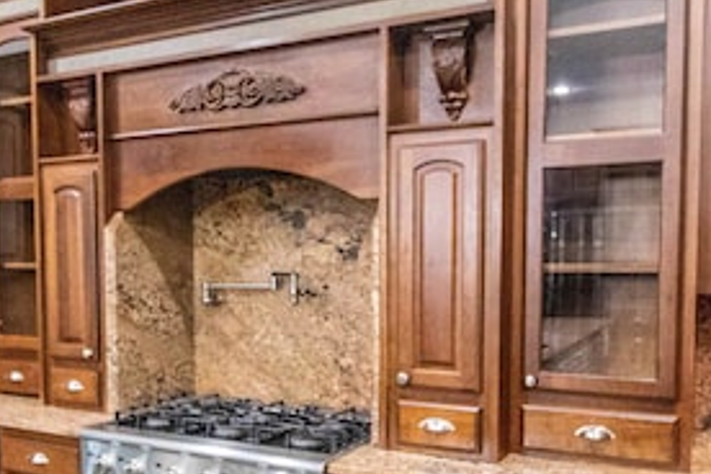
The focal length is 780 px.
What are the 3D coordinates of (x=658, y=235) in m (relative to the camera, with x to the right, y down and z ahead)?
(0.83, 0.01, 2.32)

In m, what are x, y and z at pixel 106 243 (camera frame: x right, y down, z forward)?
(-0.97, 0.03, 2.96)

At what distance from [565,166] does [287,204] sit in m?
1.16

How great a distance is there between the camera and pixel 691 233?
2254 millimetres

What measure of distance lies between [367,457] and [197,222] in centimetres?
142

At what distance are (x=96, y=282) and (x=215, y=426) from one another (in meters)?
0.78

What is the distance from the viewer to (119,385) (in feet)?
9.74

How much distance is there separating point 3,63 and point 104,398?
1533 mm

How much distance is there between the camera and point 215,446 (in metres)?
2.47

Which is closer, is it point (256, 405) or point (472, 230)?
point (472, 230)

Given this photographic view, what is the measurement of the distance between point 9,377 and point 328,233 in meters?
1.56

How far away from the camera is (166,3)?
2794 millimetres

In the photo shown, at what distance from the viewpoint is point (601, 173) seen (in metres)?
2.39

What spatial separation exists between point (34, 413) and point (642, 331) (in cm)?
220

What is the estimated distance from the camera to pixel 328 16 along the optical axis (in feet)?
8.56

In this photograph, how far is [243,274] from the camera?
10.6 feet

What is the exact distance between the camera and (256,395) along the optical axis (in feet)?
10.5

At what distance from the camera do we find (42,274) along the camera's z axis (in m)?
3.07

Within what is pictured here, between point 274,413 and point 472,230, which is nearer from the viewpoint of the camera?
point 472,230

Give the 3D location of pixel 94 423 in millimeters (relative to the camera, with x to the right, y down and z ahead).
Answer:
(-984, 702, 2789)

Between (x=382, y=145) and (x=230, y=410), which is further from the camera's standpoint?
(x=230, y=410)
